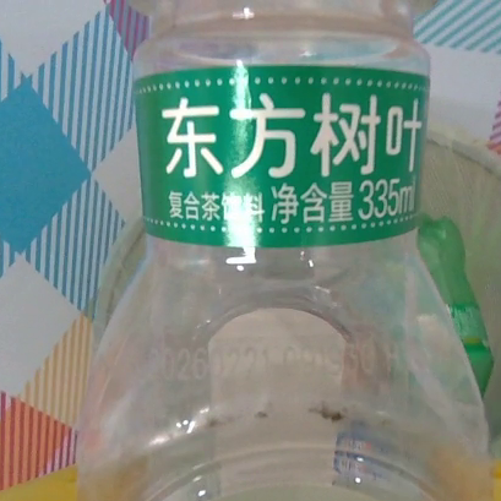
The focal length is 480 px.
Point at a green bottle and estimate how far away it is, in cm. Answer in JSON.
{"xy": [441, 245], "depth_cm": 32.3}
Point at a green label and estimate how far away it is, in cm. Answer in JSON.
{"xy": [250, 150], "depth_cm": 6.7}
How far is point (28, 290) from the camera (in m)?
0.370
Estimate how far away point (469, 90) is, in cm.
42.0
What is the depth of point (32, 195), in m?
0.345
